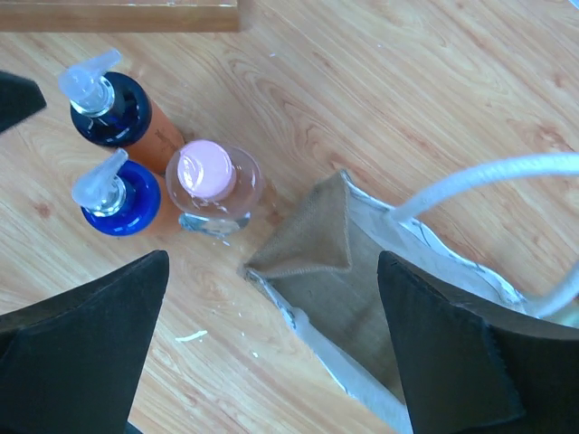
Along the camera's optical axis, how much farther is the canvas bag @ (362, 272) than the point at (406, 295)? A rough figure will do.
Looks like 11 inches.
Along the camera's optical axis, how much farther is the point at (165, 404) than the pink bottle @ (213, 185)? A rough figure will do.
Looks like 7 inches.
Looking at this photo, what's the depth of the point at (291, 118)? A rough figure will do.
Somewhere near 16 inches.
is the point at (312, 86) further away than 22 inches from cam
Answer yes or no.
No
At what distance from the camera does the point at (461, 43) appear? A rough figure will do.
It's about 16 inches away.
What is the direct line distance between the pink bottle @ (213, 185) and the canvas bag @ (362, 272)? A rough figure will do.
Close to 10 inches.
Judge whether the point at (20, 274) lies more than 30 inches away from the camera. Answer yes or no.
No
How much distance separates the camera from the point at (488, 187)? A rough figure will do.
It's roughly 16 inches from the lens.
